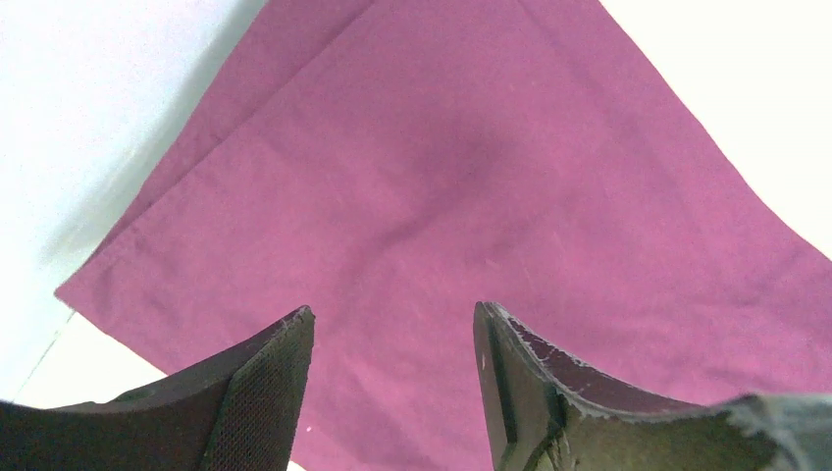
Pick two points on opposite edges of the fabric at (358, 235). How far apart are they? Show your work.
True size ~ 42.9 cm
Edge pixels: (111, 235), (796, 235)
Apparent size = 796 - 111 = 685 px
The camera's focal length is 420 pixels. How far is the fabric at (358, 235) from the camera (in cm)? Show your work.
Depth = focal length * true size / apparent size = 420 * 42.9 / 685 = 26.3 cm
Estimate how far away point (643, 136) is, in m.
0.261
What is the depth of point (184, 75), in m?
0.230
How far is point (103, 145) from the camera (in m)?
0.211
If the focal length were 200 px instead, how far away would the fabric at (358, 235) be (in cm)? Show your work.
Depth = focal length * true size / apparent size = 200 * 42.9 / 685 = 12.5 cm
